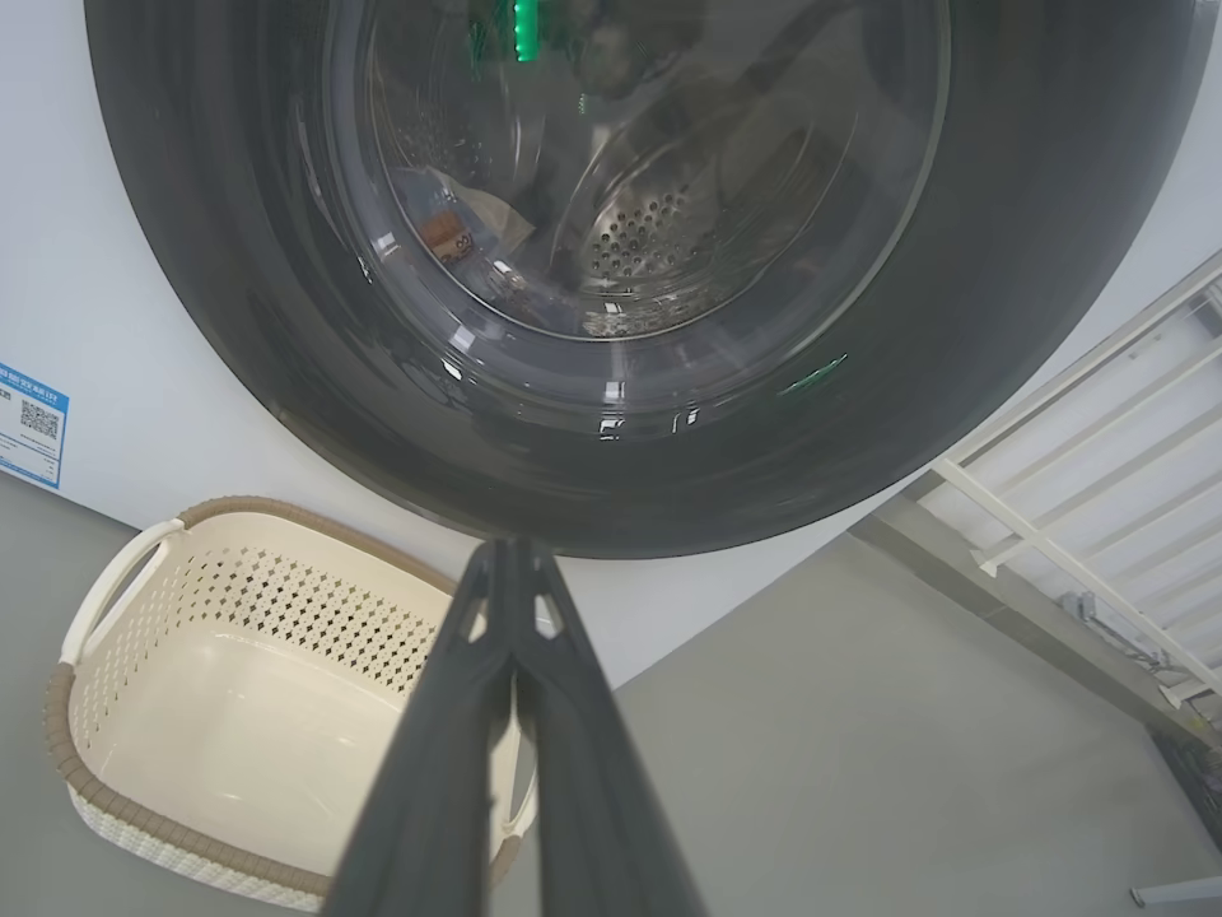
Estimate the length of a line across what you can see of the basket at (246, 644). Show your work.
Actual span ~ 21.8 cm
Opposite edges: (154, 861), (304, 511)
Span in pixels = sqrt((304 - 154)**2 + (861 - 511)**2) = 381 px
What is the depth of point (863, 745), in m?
0.854
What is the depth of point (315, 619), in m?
0.503
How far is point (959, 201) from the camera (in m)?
0.277
